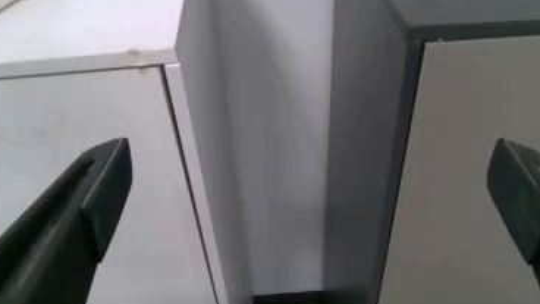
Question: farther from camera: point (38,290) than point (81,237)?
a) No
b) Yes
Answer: a

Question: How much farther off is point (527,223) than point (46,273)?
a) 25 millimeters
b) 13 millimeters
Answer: a

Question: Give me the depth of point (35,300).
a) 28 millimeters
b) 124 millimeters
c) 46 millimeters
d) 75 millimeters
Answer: d

